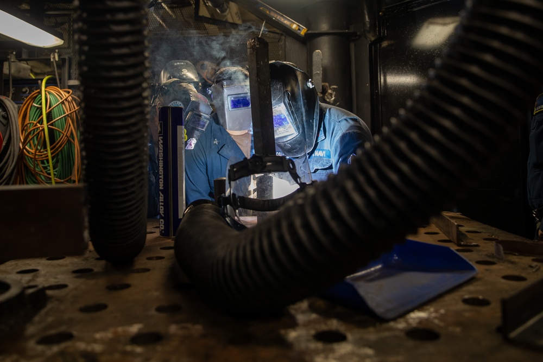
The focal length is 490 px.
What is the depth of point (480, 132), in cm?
70.3
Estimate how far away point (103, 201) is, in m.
0.864
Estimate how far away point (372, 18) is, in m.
2.205
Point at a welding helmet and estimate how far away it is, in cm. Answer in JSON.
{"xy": [294, 109], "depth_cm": 158.0}
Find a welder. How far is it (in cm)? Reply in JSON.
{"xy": [220, 134], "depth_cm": 200.6}
